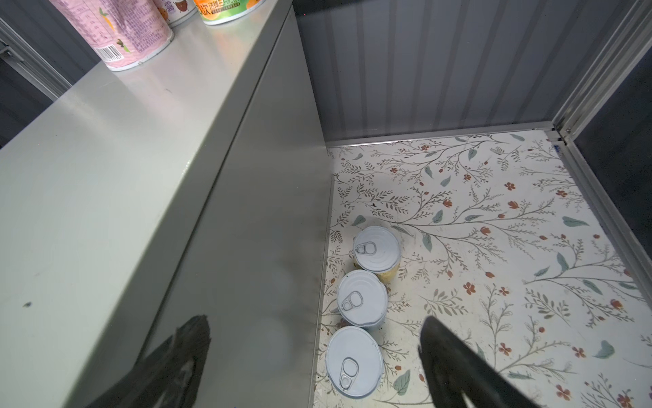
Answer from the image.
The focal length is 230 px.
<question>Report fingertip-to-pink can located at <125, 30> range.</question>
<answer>281mm.</answer>
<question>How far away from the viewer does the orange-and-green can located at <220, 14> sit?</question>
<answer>223mm.</answer>
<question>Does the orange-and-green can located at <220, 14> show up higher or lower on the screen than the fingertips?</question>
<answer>Higher.</answer>
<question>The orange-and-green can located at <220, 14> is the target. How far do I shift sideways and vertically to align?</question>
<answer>Left by 88mm, then up by 137mm.</answer>
